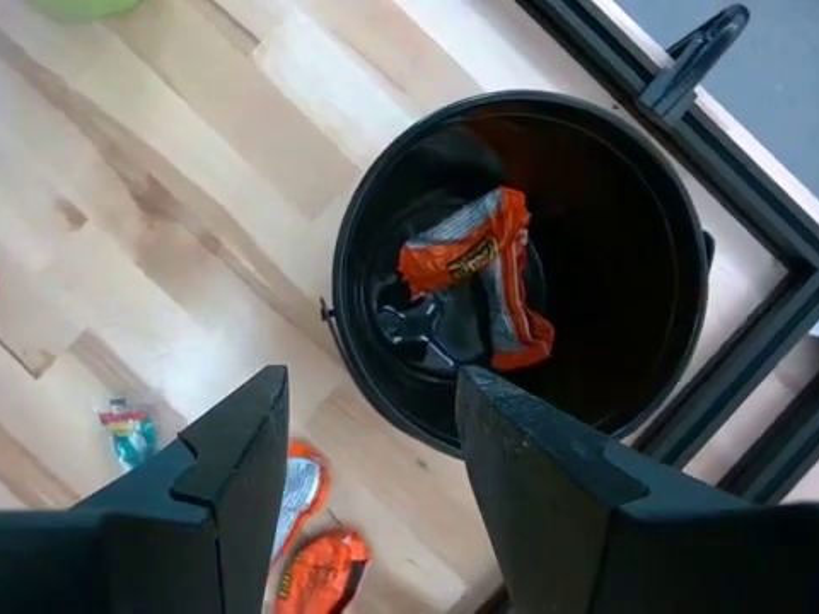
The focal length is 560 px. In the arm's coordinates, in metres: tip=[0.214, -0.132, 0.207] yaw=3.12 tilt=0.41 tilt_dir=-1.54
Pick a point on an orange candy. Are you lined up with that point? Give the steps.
Orange candy: at (439, 265)
Spot straight below the gripper: (368, 366)
Gap right in the picture ≈ 0.041 m
Gap up in the picture ≈ 0.050 m
Picture right, in the arm's axes = (cos(yaw), sin(yaw)) = (cos(3.12), sin(3.12)) = (-1.000, 0.022)
Picture up, in the arm's axes = (-sin(yaw), cos(yaw)) = (-0.022, -1.000)
Move = gap right × picture right + gap up × picture up = 0.041 × (-1.000, 0.022) + 0.050 × (-0.022, -1.000) = (-0.042, -0.049) m
Goal = tip + move = (0.214, -0.132) + (-0.042, -0.049) = (0.172, -0.181) m
Distance to move = √((-0.042)² + (-0.049)²) = 0.065 m
Lined up (within 0.02 m)? 0.065 ≥ 0.02, so no
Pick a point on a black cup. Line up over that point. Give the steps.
Black cup: at (594, 222)
Spot straight below the gripper: (368, 366)
Gap right in the picture ≈ 0.113 m
Gap up in the picture ≈ 0.067 m
Picture right, in the arm's axes = (cos(yaw), sin(yaw)) = (cos(3.12), sin(3.12)) = (-1.000, 0.022)
Picture up, in the arm's axes = (-sin(yaw), cos(yaw)) = (-0.022, -1.000)
Move = gap right × picture right + gap up × picture up = 0.113 × (-1.000, 0.022) + 0.067 × (-0.022, -1.000) = (-0.114, -0.065) m
Goal = tip + move = (0.214, -0.132) + (-0.114, -0.065) = (0.100, -0.197) m
Distance to move = √((-0.114)² + (-0.065)²) = 0.131 m
Lined up already (within 0.02 m)? 0.131 ≥ 0.02, so no
